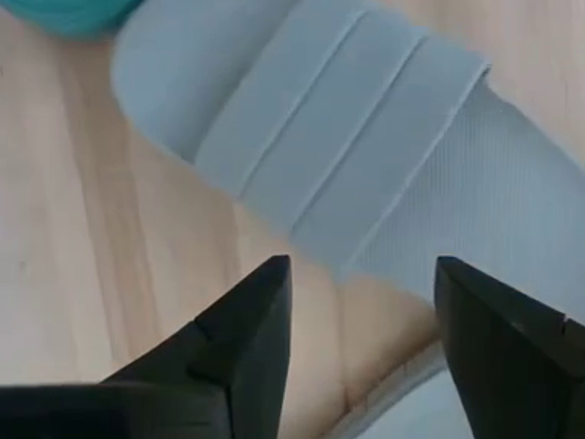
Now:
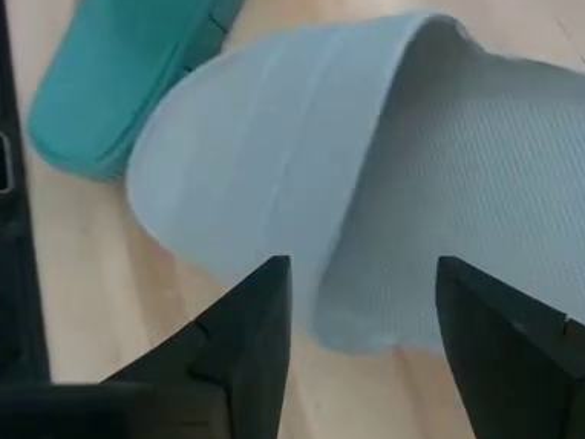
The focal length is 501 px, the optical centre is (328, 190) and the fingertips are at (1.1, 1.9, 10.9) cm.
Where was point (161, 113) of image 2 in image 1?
[160, 1]
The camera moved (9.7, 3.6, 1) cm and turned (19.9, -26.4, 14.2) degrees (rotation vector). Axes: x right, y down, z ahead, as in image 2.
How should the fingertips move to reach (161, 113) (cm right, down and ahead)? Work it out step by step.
In image 1: (160, 1)
Lens distortion: small
Corrected for the turn = (160, 1) rotated by (-19.9, 26.4, -14.2) degrees = (384, 203)
Disparity in x = 384 - 161 = 223 px
Pixels from centre = 384 - 328 = 56 px
Depth = (focal length * move right - pixels from centre * move ahead) / disparity = (501 * 9.7 - 56 * 1) / 223 = (4859.7 - 56) / 223 = 4803.7 / 223 = 21.5 cm
Right of the camera = (x - centre x) * depth / focal length = (161 - 328) * 21.5 / 501 = -7.2 cm
Down from the camera = (y - centre y) * depth / focal length = (113 - 190) * 21.5 / 501 = -3.3 cm
Offset = (right, down, depth) - fingertips = (-7.2, -3.3, 21.5) - (1.1, 1.9, 10.9) = (-8.3, -5.2, 10.6) cm
Between the fingers? no
